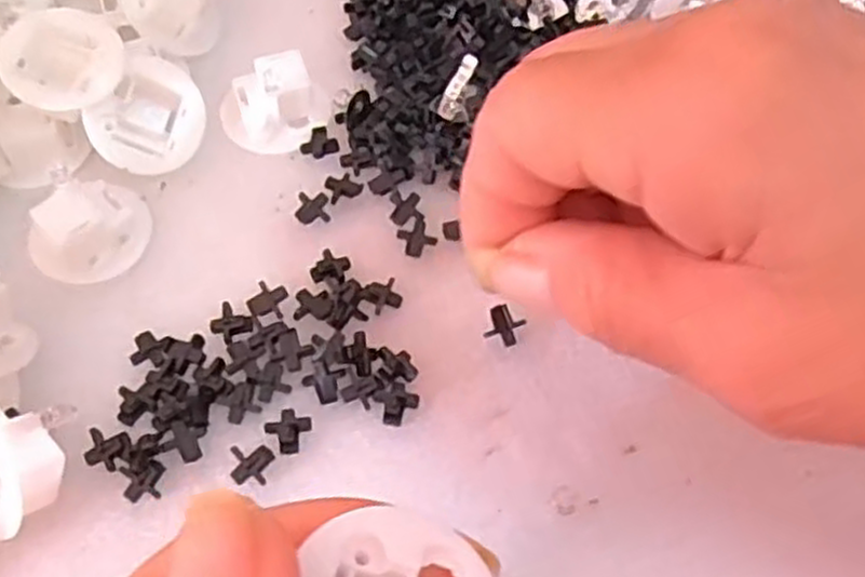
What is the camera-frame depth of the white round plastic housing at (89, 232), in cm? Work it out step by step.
Opposite edges: (30, 226), (153, 225)
Physical size parallel to the image plane: about 3.3 cm
Size in pixels = sqrt((153 - 30)^2 + (226 - 225)^2) = 123 px
Focal length: about 860 px
Depth = focal length * physical size / size in pixels = 860 * 3.3 / 123 = 23.1 cm
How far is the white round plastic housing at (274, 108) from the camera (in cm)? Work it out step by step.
Opposite edges: (220, 106), (330, 106)
Physical size parallel to the image plane: about 3.2 cm
Size in pixels = 330 - 220 = 110 px
Depth = focal length * physical size / size in pixels = 860 * 3.2 / 110 = 25.0 cm
